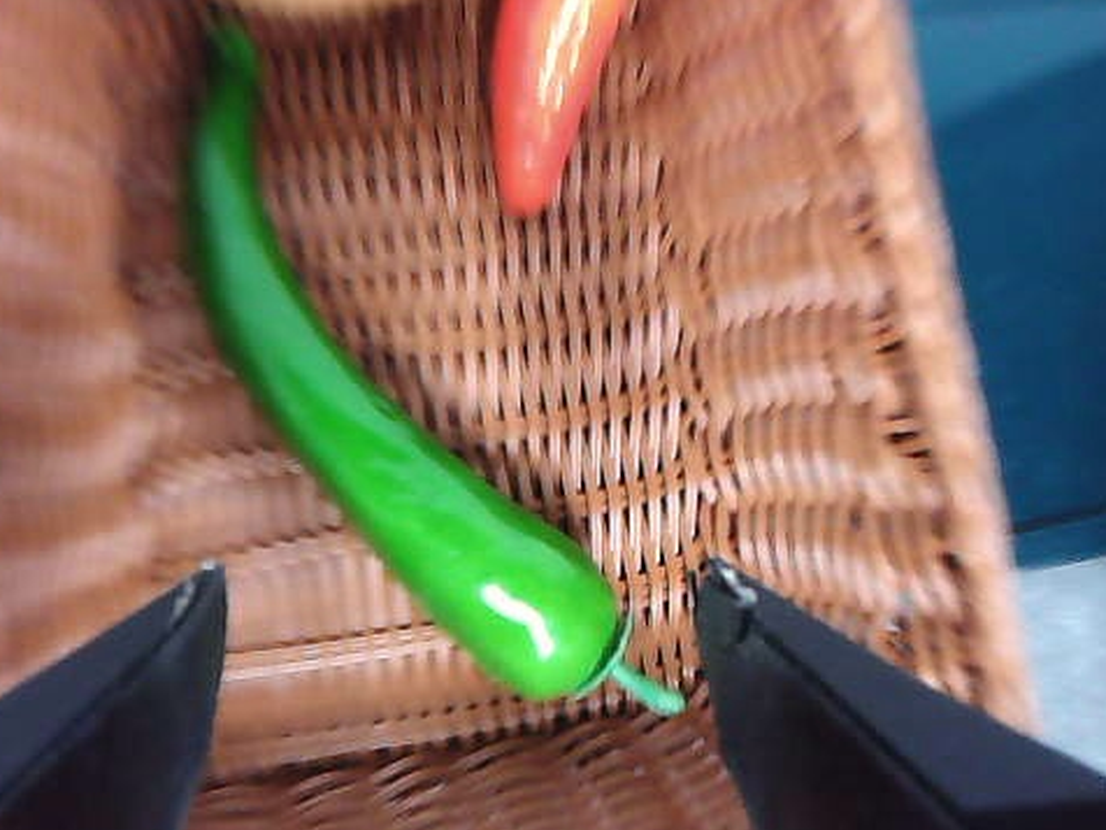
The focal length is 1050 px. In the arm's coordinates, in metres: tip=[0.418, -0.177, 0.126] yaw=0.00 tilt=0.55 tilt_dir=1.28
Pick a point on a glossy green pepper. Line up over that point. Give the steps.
Glossy green pepper: pixel (379, 454)
Spot straight below the gripper: (393, 584)
Offset right in the image ≈ -0.003 m
Offset up in the image ≈ 0.027 m
Image right, in the arm's axes = (cos(yaw), sin(yaw)) = (cos(0.00), sin(0.00)) = (1.000, 0.000)
Image up, in the arm's axes = (-sin(yaw), cos(yaw)) = (0.000, 1.000)
Move = offset right * image right + offset up * image up = -0.003 * (1.000, 0.000) + 0.027 * (0.000, 1.000) = (-0.003, 0.027) m
New position = tip + move = (0.418, -0.177) + (-0.003, 0.027) = (0.415, -0.150) m
Distance to move = sqrt((-0.003)^2 + 0.027^2) = 0.027 m
Lined up to begin with (within 0.02 m)? 0.027 >= 0.02, so no
